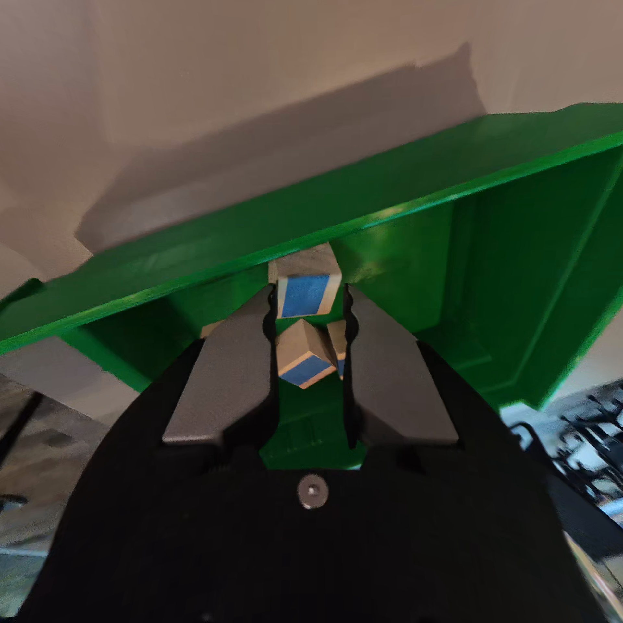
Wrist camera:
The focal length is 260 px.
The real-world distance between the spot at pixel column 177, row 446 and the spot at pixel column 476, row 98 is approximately 0.222 meters.
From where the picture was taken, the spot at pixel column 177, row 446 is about 0.061 meters away.
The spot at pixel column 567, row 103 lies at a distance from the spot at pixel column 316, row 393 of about 0.282 meters.
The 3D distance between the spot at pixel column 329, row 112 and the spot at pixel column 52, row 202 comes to 0.164 meters.
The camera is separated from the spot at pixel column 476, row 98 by 0.153 meters.
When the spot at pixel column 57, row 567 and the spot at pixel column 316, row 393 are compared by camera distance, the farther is the spot at pixel column 316, row 393.
